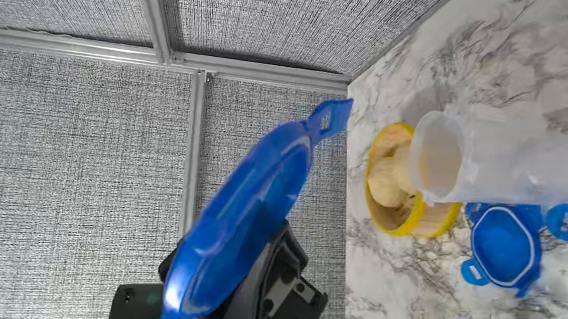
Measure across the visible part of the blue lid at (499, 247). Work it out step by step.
Actual span ≈ 8.0 cm
Edge pixels: (472, 246), (541, 251)
Apparent span = √((541 − 472)² + (251 − 246)²) = 69 px
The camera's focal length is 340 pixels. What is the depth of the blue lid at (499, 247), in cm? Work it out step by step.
Depth = focal length × actual span / apparent span = 340 × 8.0 / 69 = 39.4 cm
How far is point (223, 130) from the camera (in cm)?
87.9
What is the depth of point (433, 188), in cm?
33.0
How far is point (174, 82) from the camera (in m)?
0.865
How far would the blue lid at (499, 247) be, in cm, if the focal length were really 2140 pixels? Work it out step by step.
Depth = focal length × actual span / apparent span = 2140 × 8.0 / 69 = 248.1 cm
